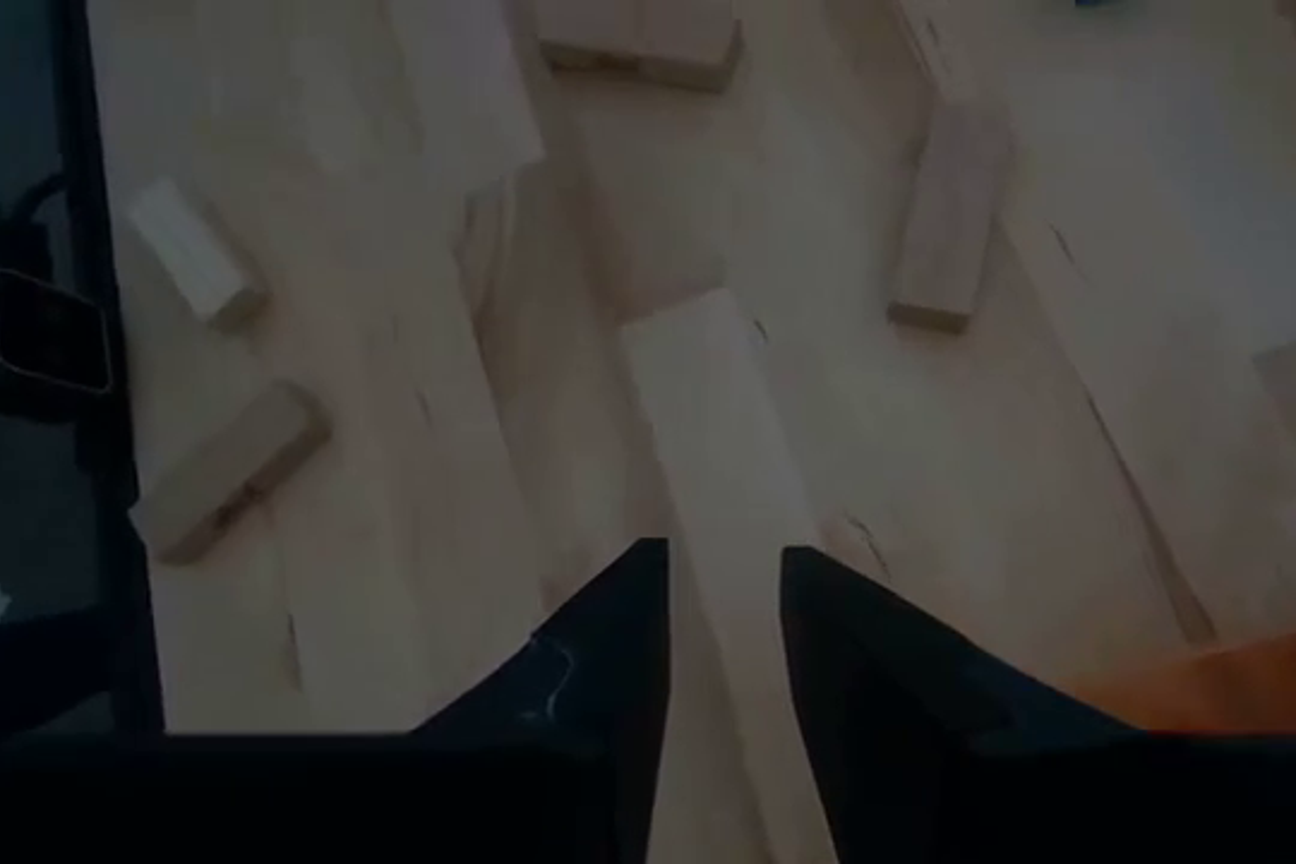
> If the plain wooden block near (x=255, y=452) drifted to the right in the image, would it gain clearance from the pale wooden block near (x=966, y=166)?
no
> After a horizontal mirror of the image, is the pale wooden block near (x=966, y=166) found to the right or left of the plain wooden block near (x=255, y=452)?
left
